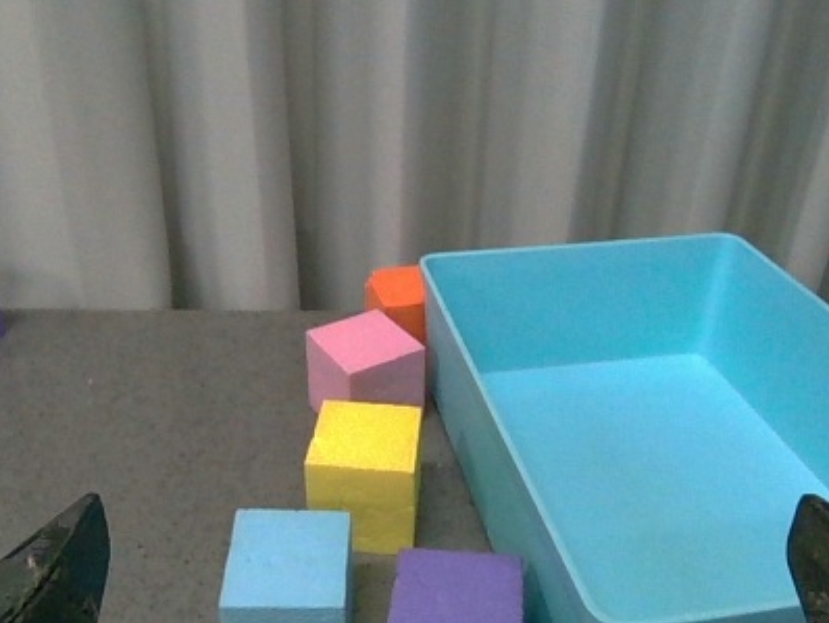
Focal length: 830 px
Operator: What forward distance along the gripper's axis separates the fingertips from the yellow cube at (365, 467)? Answer in cm. A rough figure will do. Reply in plain English.
Robot: 26 centimeters from the fingertips.
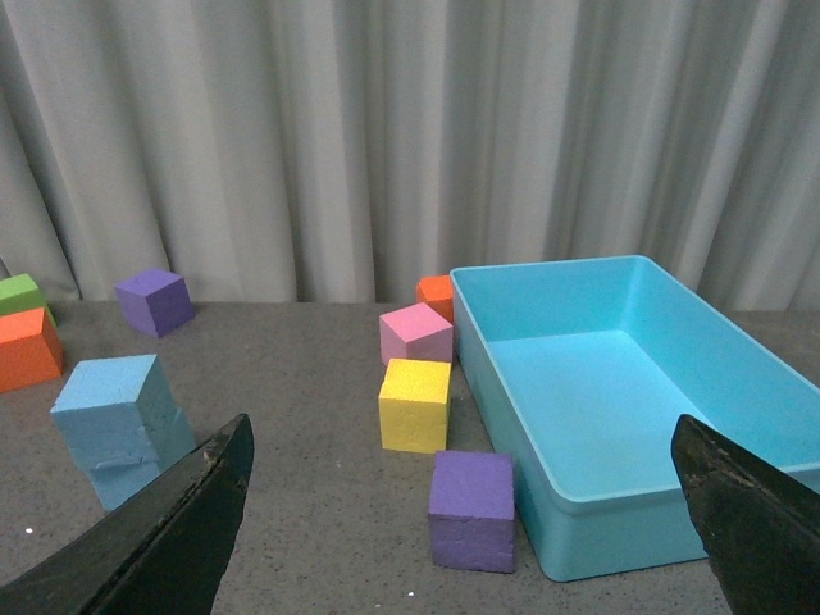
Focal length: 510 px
Operator: What forward distance along the gripper's axis separates the fingertips from the yellow cube at (414, 396)? Answer in cm. A rough figure will do. Reply in plain English.
Robot: 26 centimeters from the fingertips.
